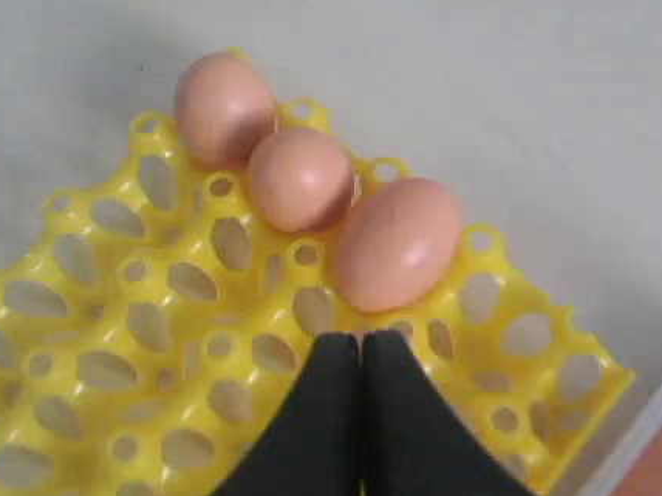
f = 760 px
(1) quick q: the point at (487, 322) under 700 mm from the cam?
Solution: Yes.
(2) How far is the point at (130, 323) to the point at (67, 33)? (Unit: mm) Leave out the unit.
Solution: 183
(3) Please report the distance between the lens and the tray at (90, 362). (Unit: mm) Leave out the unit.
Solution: 314
